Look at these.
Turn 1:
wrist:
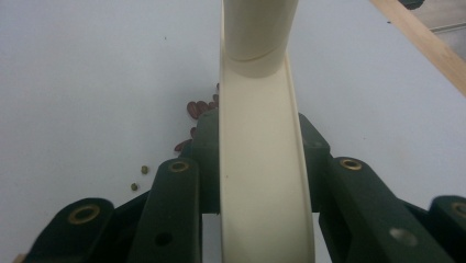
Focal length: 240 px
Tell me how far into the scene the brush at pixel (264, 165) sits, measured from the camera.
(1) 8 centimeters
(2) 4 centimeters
(1)
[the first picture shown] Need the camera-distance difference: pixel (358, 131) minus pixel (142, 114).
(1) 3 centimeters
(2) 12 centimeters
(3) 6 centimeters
(1)
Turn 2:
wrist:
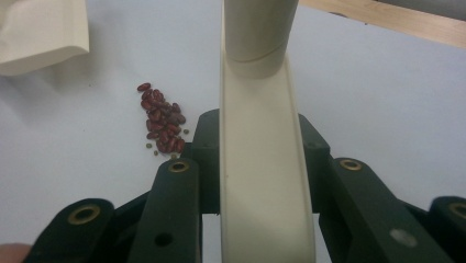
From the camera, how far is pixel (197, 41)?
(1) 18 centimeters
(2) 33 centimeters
(2)
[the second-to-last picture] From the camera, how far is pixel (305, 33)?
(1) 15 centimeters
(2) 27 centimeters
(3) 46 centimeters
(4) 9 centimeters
(2)
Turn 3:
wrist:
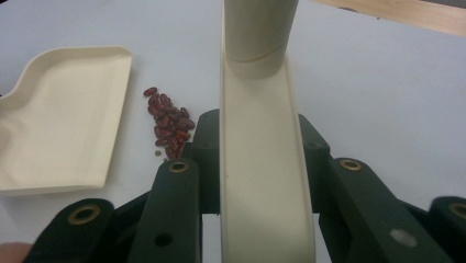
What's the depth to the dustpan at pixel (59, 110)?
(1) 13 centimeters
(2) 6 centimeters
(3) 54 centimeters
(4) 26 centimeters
(4)
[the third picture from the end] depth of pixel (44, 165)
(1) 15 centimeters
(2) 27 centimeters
(1)
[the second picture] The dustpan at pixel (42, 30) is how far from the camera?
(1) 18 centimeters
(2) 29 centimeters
(2)
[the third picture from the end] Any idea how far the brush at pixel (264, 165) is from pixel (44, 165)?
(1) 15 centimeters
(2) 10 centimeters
(1)
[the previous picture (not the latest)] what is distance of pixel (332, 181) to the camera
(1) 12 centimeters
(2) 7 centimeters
(2)
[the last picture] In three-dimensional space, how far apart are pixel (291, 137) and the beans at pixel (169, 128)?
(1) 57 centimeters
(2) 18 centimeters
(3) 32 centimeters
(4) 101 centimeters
(2)
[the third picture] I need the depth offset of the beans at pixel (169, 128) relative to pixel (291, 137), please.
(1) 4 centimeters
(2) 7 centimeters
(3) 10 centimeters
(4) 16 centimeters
(4)
